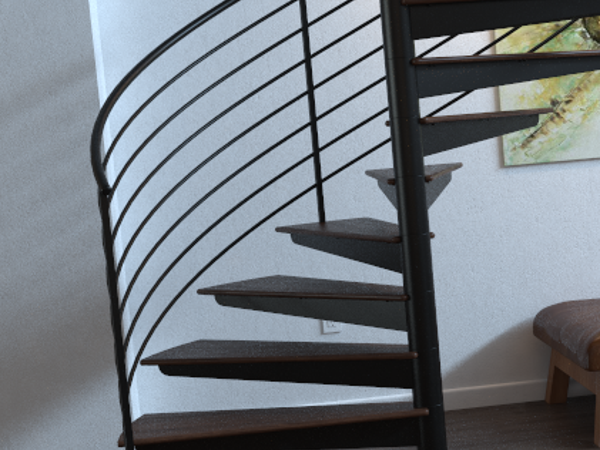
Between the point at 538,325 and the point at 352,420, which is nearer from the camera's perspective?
the point at 352,420

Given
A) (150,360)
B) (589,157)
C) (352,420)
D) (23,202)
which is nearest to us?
(352,420)

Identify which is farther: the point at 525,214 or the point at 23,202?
the point at 525,214

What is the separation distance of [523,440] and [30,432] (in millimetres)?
1997

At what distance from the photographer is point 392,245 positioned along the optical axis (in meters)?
4.13

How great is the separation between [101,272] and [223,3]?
4.00 feet

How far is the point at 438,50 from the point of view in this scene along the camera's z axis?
18.0 feet

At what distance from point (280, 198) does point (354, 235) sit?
1.24m

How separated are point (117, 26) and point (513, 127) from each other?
5.96 feet

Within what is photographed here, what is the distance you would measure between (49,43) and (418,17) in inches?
69.8

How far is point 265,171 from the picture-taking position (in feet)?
18.0

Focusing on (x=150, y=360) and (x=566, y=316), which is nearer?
(x=150, y=360)

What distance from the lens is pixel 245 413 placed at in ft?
13.9

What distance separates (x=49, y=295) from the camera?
17.0 feet

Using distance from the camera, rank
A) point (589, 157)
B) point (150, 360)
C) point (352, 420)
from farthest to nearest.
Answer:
point (589, 157), point (150, 360), point (352, 420)

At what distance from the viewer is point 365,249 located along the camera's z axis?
432 centimetres

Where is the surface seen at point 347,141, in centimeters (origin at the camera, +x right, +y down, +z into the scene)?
(21, -36, 550)

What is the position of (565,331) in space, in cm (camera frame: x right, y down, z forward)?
(107, 43, 503)

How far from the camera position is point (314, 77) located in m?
5.47

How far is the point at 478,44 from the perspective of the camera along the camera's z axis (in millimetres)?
5492

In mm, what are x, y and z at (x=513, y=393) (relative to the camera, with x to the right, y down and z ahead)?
(957, 757, 5595)

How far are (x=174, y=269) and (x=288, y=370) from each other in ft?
4.57

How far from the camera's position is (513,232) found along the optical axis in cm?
556
